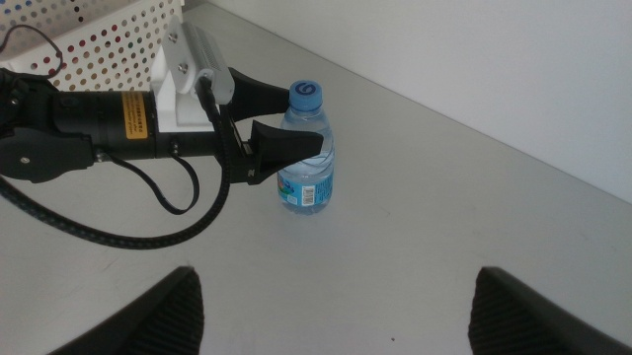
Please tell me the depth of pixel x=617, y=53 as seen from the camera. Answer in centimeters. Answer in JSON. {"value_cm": 47.2}
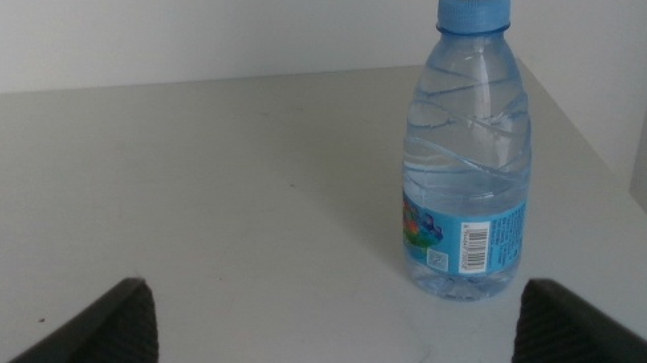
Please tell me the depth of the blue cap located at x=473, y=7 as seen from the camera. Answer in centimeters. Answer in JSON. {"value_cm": 26.3}
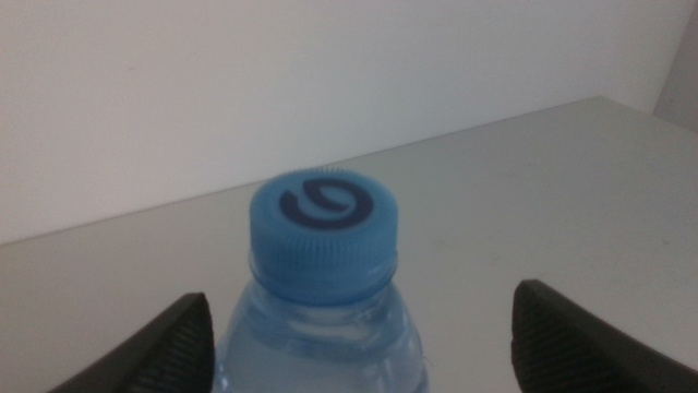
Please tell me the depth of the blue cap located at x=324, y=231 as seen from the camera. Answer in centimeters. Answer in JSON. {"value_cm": 36.7}
